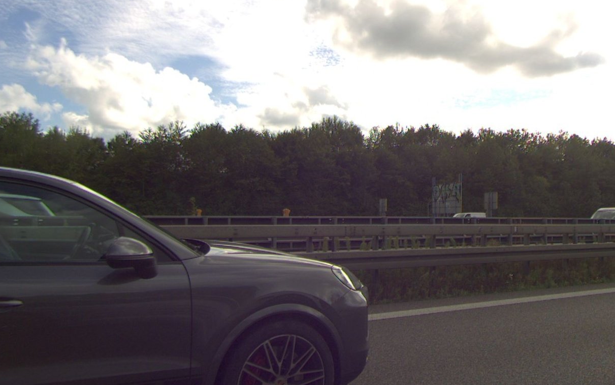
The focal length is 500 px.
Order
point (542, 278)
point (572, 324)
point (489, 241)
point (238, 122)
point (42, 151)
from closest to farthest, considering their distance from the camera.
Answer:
point (572, 324)
point (542, 278)
point (489, 241)
point (42, 151)
point (238, 122)

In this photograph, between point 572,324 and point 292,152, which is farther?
point 292,152

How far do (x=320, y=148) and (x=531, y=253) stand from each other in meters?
67.2

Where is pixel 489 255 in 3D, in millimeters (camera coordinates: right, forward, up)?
(3589, 9609, -1184)

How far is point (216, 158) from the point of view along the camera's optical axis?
69197mm

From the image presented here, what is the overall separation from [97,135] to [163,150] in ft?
51.2

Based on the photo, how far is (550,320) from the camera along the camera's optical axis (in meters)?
6.41

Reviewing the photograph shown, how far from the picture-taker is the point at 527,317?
21.3 feet

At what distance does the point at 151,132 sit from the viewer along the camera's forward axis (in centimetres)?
7500

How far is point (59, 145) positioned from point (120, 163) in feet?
25.9

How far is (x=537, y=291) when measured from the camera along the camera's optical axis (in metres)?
8.60

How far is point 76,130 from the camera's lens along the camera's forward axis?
75.1 metres

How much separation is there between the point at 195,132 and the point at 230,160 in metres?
11.2

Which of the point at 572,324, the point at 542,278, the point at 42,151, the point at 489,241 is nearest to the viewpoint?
the point at 572,324

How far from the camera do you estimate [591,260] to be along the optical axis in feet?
37.6

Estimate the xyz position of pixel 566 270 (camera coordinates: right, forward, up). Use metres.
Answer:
(5.65, 10.54, -1.64)

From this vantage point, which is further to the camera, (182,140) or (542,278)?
(182,140)

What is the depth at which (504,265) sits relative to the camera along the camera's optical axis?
1043cm

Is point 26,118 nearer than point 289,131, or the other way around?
point 26,118

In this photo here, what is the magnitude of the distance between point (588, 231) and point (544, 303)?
7.50m

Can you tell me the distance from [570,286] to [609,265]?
2.78m

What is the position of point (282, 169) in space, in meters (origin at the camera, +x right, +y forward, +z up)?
(-3.79, 76.96, 3.32)

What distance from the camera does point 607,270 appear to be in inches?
421
